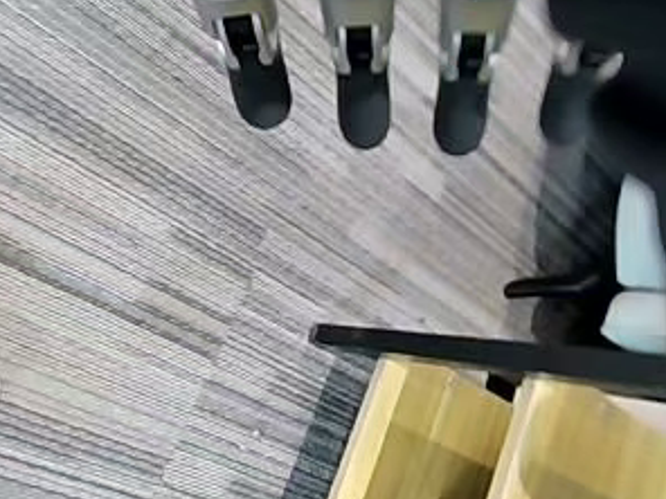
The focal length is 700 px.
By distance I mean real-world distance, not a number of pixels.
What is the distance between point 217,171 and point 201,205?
0.036 m

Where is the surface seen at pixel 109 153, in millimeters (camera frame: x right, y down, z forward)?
(-187, -81, 645)

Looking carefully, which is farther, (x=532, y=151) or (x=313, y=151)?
(x=532, y=151)

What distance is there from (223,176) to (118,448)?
262 millimetres

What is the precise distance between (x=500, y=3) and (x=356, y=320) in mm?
650

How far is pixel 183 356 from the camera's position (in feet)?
2.214

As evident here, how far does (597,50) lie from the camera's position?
2.29 inches

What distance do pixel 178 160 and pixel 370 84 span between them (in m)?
0.512

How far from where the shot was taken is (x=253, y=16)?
0.547 feet

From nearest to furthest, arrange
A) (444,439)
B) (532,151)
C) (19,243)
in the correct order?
(19,243) < (444,439) < (532,151)

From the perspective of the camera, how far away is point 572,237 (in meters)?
0.994

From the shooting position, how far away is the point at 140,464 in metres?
0.654

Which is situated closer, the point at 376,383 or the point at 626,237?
the point at 376,383

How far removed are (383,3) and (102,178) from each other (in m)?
0.521

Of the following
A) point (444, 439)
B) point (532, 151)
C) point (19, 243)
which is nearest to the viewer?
point (19, 243)

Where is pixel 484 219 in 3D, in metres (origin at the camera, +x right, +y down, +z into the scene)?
(0.196, -0.040, 0.889)

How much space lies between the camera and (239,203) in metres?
0.707

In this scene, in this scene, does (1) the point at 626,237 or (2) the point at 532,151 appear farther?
(2) the point at 532,151

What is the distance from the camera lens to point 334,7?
0.165m

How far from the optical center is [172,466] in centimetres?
66.9

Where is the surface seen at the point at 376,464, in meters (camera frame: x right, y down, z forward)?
(0.042, 0.206, 0.667)

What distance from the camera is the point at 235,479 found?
0.700 metres

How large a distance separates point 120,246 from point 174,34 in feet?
0.651
